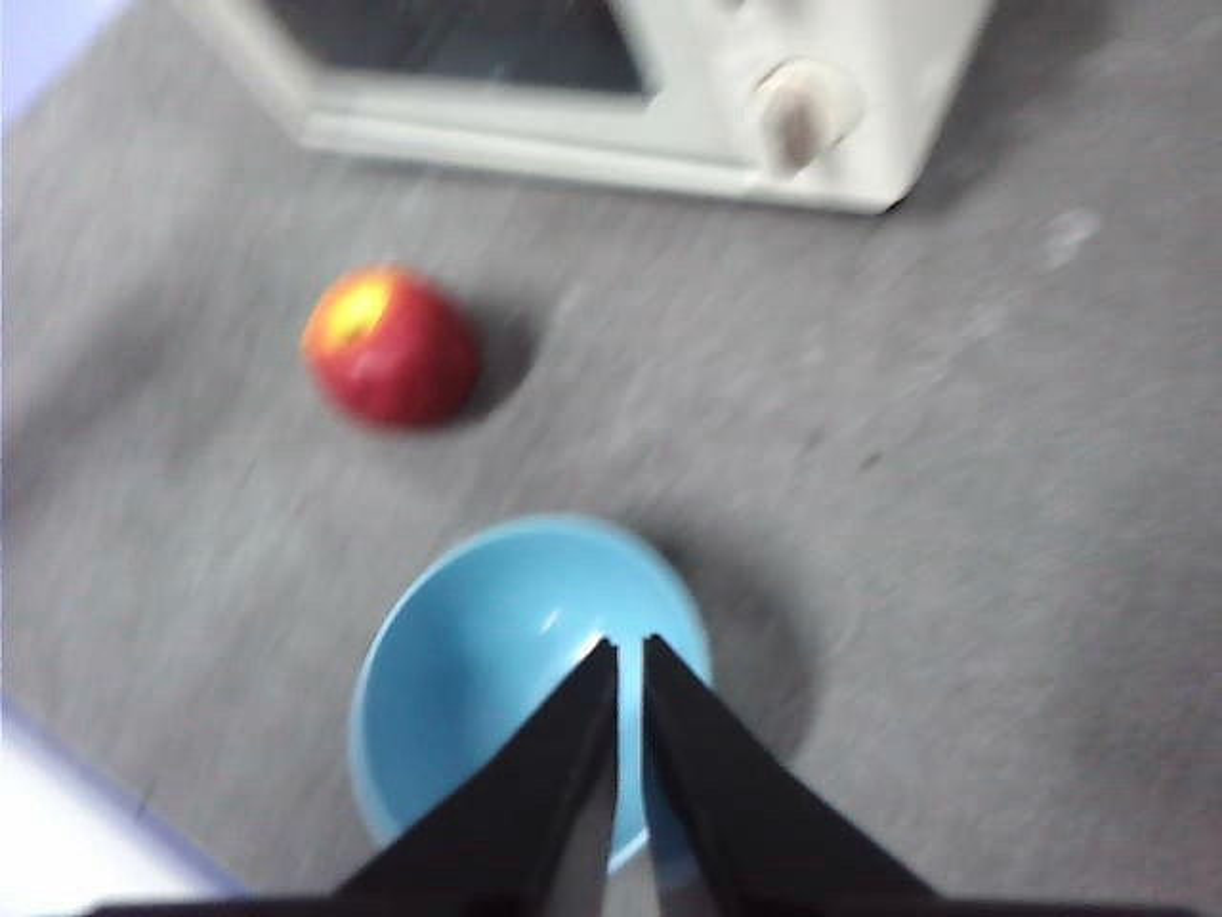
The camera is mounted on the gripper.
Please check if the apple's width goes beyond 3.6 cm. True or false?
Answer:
True.
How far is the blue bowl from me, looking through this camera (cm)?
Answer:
32.1 cm.
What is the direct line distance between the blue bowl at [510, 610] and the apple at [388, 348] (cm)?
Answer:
12.3 cm.
